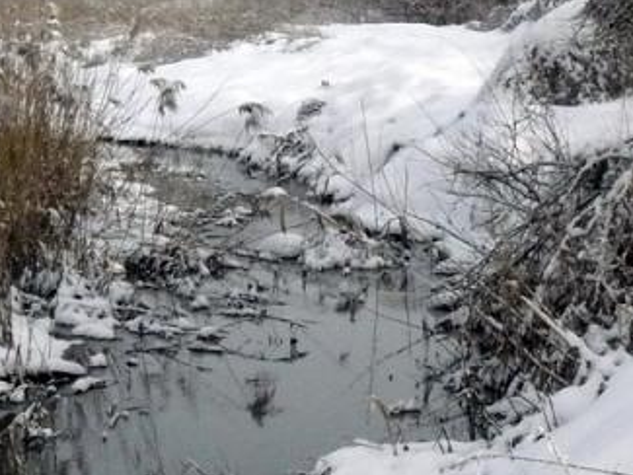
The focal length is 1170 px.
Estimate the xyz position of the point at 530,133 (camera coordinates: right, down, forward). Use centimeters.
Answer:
(157, -78, 891)

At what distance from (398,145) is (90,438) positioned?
7.10 meters

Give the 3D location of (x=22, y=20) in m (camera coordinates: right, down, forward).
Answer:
(-2.41, -1.77, 9.29)

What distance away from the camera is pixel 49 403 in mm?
7238

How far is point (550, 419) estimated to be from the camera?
5.44 metres

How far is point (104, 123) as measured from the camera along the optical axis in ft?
31.2

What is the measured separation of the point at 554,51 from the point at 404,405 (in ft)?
19.1

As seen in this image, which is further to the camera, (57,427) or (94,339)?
(94,339)

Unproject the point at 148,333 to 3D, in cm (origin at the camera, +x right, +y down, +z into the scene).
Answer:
(-121, 70, 848)

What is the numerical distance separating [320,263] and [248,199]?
2591mm

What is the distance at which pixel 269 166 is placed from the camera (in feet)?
48.3

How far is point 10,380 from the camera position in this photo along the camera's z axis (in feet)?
24.4

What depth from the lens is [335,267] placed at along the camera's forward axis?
400 inches

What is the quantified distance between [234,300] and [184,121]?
8486 millimetres

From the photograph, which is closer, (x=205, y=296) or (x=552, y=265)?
(x=552, y=265)

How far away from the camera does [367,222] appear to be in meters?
11.5

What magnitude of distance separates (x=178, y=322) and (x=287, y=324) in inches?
31.3

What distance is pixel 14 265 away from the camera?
29.2ft

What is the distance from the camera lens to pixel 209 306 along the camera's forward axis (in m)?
9.02

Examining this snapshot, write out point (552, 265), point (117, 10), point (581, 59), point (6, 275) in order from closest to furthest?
point (552, 265) → point (6, 275) → point (581, 59) → point (117, 10)

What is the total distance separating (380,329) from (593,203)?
2.54 meters

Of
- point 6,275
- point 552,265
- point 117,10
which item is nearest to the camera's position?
point 552,265

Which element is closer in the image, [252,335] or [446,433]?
[446,433]
